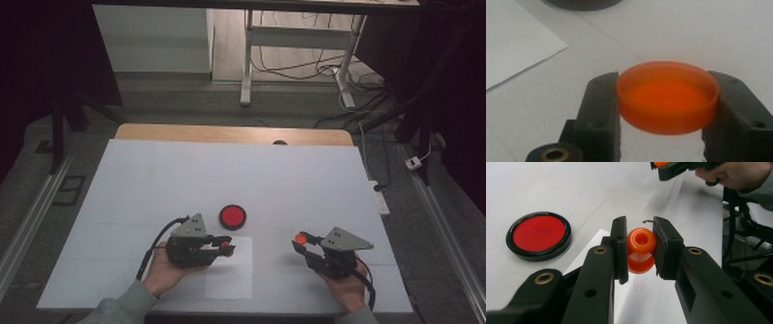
**what depth is point (543, 139) at
Tell me briefly.**
Looks like 16.6 cm.

**I want to know how far point (646, 25) is from the camera. Tell me briefly.**
About 23.2 cm.

**Point (583, 47) or point (496, 132), farther from camera? Tell me briefly.**
I think point (583, 47).

**What distance is point (578, 38) from the camera at? Tell me briefly.**
Approximately 22.0 cm.

**Can you tell how far point (718, 38) is from the camera? Tell me briefly.**
Close to 22.4 cm.

**From the camera, how far is point (727, 39)? Tell me briefly.**
About 22.4 cm.

**For the log: distance between point (727, 39) and point (646, 25)? Tell me briefly.**
Around 5.5 cm.

**I'm wondering how far point (543, 139) is from point (578, 38). Tell me briefly.**
Approximately 7.8 cm.

